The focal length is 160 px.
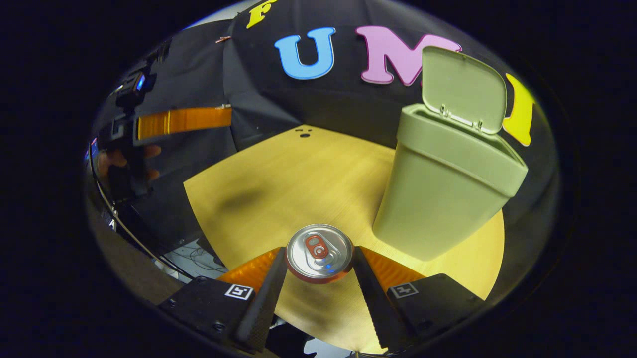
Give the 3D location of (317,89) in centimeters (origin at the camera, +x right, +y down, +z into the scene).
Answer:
(-0.5, -47.4, 58.6)

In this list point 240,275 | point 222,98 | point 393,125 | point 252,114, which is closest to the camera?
point 240,275

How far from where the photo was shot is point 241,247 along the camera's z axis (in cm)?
28.0

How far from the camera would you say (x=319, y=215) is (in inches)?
13.83

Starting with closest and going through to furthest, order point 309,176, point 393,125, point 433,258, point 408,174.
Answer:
point 408,174 < point 433,258 < point 309,176 < point 393,125

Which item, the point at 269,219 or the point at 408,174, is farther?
the point at 269,219

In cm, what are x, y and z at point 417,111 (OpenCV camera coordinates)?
(18.6, -15.9, 23.0)

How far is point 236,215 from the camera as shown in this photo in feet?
1.159

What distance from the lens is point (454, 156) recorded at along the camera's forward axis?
124 mm

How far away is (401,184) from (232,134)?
3.010ft

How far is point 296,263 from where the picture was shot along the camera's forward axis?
111 mm

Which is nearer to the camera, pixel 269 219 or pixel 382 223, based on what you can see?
pixel 382 223

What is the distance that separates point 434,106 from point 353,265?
36.5 centimetres

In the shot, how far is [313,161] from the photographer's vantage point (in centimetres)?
54.3

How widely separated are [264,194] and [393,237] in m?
0.335

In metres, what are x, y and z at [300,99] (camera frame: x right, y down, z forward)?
(-0.090, -0.482, 0.689)

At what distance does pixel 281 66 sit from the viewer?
0.540m

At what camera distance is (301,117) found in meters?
0.805

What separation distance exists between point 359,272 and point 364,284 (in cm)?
1.8

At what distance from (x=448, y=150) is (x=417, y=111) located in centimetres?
16.0

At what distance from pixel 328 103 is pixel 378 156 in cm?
34.9

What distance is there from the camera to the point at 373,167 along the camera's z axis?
0.498m

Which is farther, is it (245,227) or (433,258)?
(245,227)
